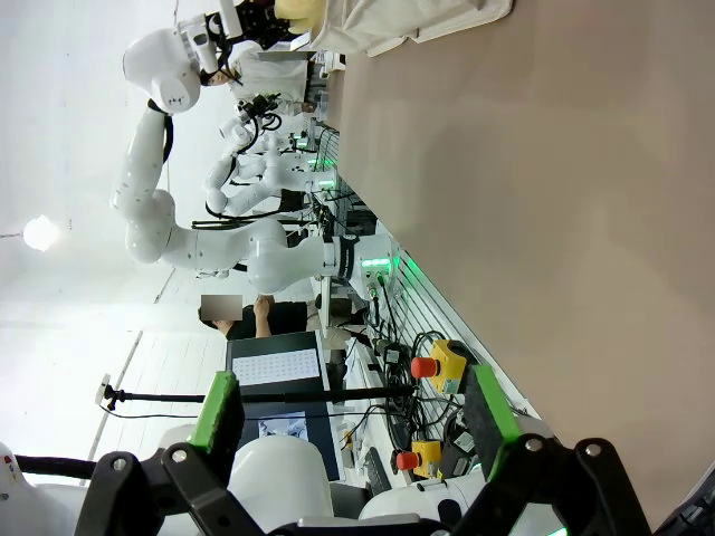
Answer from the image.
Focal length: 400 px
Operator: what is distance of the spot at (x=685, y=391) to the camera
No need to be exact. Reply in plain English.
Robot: Roughly 163 mm.
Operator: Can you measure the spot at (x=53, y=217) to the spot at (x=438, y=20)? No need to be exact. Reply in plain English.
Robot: Around 6324 mm, point to point.
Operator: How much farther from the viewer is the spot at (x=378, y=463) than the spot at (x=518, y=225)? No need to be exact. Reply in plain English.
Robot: Roughly 758 mm.
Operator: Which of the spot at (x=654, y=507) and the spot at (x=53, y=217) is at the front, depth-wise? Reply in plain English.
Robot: I'd say the spot at (x=654, y=507).
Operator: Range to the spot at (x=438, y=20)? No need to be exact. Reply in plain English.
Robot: 390 mm from the camera.
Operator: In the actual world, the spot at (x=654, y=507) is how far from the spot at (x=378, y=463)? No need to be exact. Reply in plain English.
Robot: Roughly 1016 mm in a straight line.
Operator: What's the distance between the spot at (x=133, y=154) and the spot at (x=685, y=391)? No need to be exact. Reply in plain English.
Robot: My estimate is 970 mm.
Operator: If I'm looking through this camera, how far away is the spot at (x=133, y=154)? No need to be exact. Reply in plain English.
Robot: Estimated at 775 mm.
